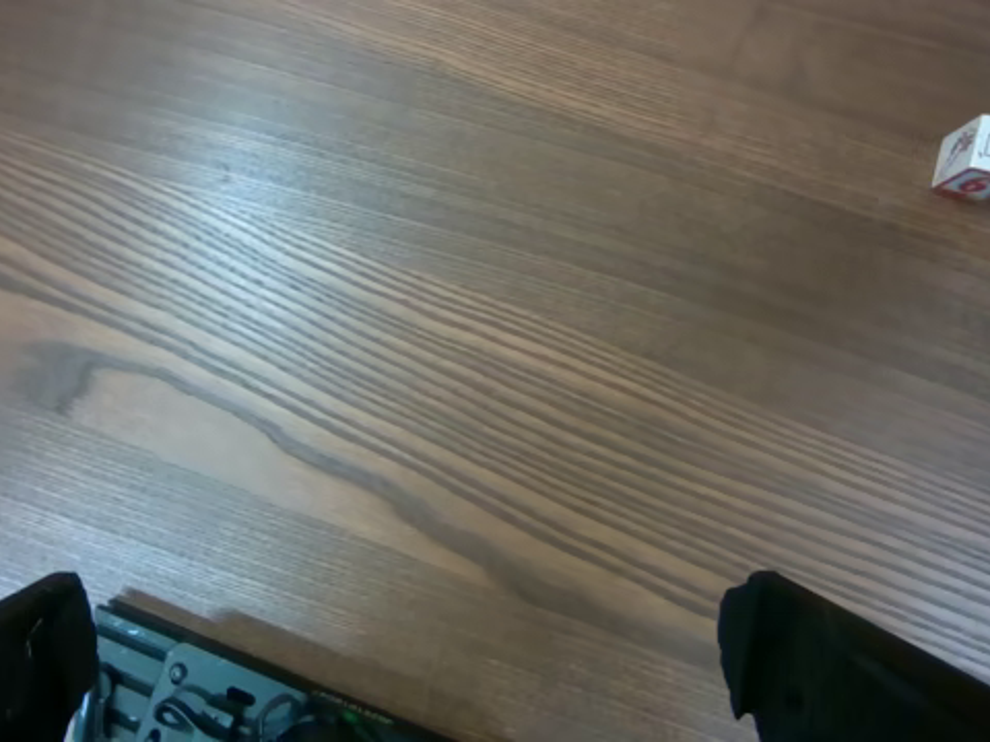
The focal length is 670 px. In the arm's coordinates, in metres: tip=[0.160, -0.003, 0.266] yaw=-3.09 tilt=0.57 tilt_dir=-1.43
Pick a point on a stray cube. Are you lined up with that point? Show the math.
Stray cube: pixel (986, 151)
Where the gripper would land: (444, 490)
Error right in the image ≈ 0.282 m
Error up in the image ≈ 0.178 m
Image right, in the arm's axes = (cos(yaw), sin(yaw)) = (cos(-3.09), sin(-3.09)) = (-0.999, -0.052)
Image up, in the arm's axes = (-sin(yaw), cos(yaw)) = (0.052, -0.999)
Move = error right × image right + error up × image up = 0.282 × (-0.999, -0.052) + 0.178 × (0.052, -0.999) = (-0.272, -0.192) m
New position = tip + move = (0.160, -0.003) + (-0.272, -0.192) = (-0.112, -0.195) m
Distance to move = √((-0.272)² + (-0.192)²) = 0.333 m
Lined up (within 0.02 m)? 0.333 ≥ 0.02, so no
